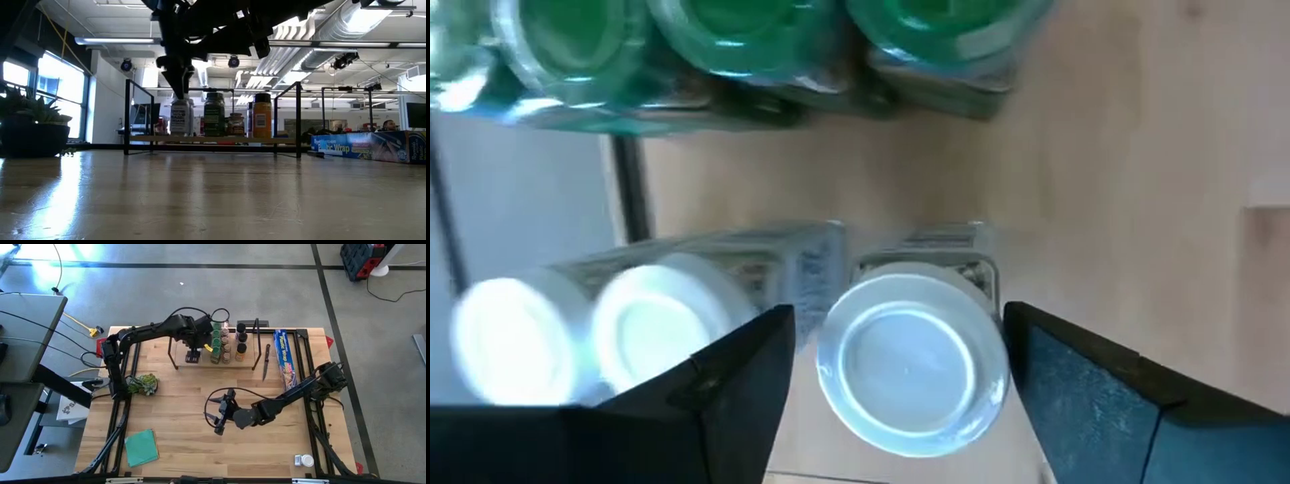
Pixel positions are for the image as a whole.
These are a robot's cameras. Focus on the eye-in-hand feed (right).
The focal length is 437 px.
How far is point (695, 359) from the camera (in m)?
0.074
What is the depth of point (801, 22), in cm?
9.1
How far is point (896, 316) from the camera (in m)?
0.091
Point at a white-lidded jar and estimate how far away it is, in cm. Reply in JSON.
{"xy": [911, 356], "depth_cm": 9.2}
